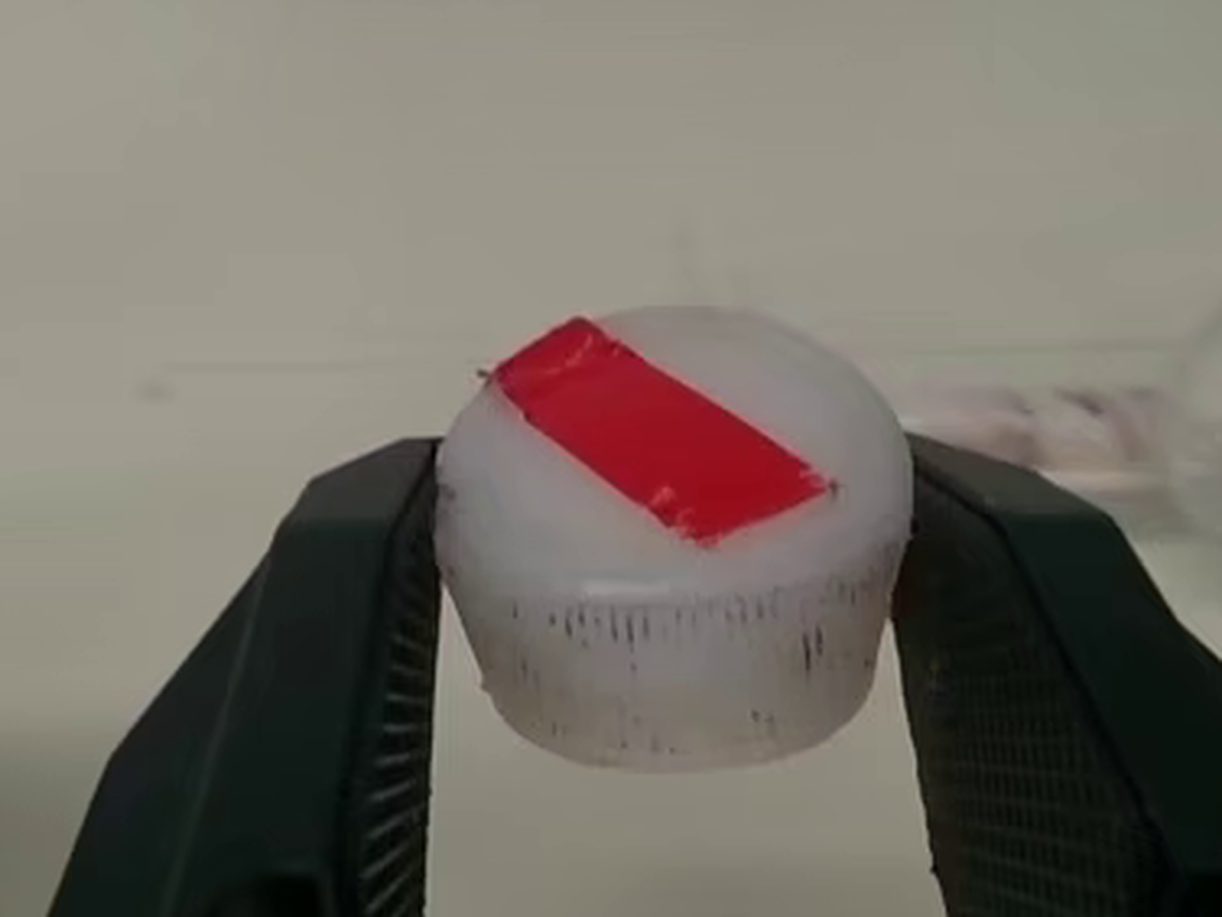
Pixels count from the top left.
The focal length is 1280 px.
Determine the physical width of the white cap at [622, 632]. I need it in centimetres. Digits only.

3.2

What is the depth value of the white cap at [622, 632], in centimetres? Digits only.

8.2

